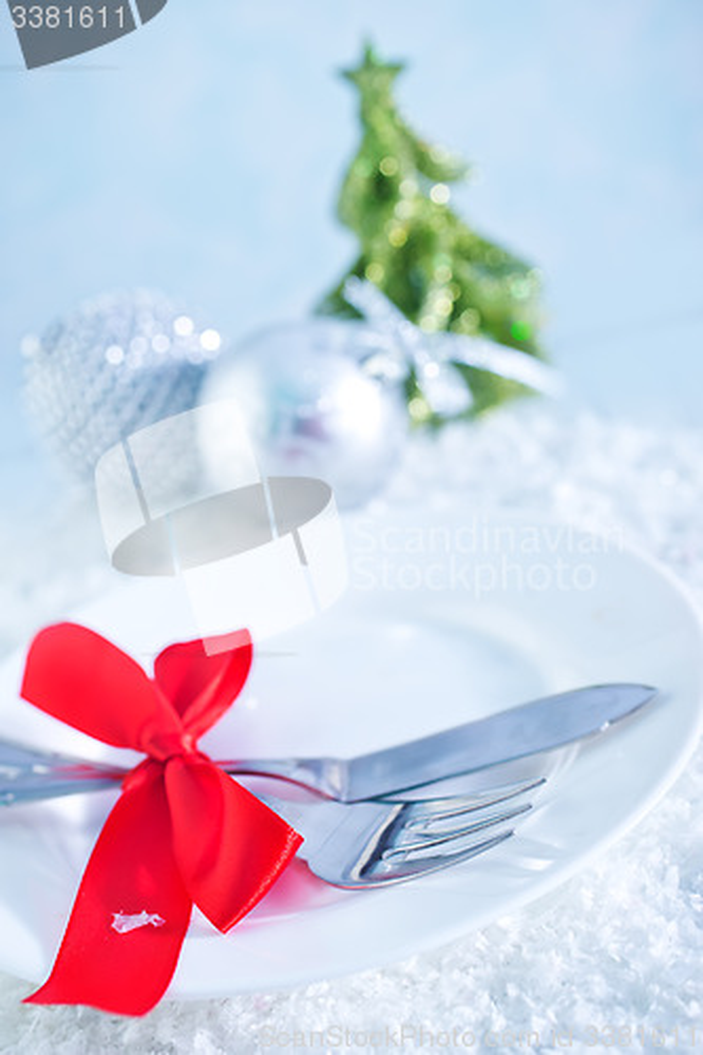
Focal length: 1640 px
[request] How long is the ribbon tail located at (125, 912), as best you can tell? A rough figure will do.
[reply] 3 inches
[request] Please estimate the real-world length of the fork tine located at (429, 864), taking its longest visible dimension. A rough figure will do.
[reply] 2 inches
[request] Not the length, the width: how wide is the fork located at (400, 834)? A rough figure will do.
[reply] 1 inch
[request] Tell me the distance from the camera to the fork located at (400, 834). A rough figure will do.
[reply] 19 inches
